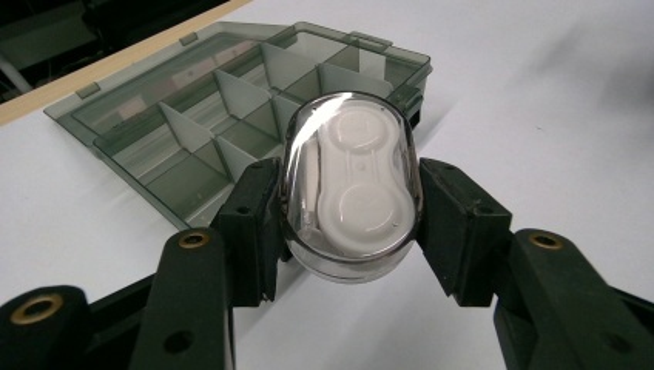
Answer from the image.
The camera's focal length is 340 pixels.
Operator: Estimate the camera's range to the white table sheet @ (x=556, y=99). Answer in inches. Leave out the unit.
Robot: 10.2
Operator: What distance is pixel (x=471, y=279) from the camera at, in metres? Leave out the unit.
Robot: 0.076
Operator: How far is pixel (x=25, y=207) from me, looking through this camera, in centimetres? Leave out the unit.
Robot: 23.2
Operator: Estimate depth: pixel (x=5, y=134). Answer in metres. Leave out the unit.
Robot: 0.293
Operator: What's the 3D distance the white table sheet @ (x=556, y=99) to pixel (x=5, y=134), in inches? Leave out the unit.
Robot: 18.3
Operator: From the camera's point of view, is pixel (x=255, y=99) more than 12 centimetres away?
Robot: yes
